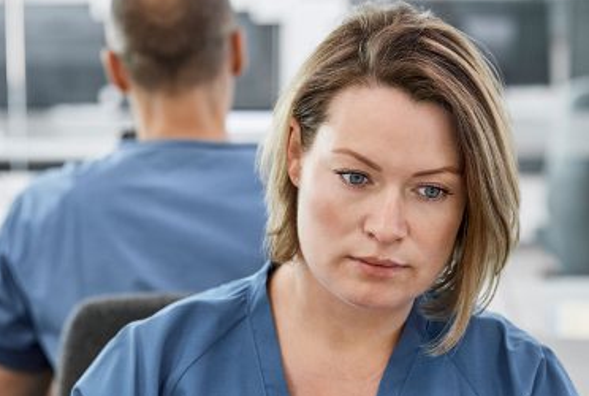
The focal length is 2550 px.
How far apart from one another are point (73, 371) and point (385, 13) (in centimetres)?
74

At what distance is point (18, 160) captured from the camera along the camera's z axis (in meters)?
6.91

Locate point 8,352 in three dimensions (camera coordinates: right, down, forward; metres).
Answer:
(-0.39, 0.21, 3.48)

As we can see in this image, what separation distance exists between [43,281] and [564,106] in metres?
3.19

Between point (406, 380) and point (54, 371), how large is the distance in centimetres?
142

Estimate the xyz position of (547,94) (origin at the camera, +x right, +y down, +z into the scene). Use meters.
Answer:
(0.83, -0.34, 8.37)

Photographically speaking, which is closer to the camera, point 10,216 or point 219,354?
point 219,354

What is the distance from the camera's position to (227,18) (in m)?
3.72

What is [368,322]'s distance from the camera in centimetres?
226

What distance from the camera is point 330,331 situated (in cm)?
226

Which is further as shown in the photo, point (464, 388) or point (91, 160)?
point (91, 160)

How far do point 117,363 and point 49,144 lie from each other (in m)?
5.54

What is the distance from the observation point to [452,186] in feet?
6.82

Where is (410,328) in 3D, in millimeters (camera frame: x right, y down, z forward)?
(103, 116, 2255)

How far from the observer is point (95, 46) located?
26.5 feet

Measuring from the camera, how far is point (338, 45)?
224cm

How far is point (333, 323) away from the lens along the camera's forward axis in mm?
2259

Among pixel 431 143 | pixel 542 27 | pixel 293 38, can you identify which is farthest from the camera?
pixel 542 27

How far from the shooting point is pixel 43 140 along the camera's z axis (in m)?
8.06

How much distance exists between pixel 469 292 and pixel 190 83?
1.43 meters

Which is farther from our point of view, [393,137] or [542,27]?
[542,27]

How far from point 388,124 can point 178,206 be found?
51.6 inches

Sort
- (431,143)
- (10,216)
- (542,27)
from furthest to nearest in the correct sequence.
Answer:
1. (542,27)
2. (10,216)
3. (431,143)
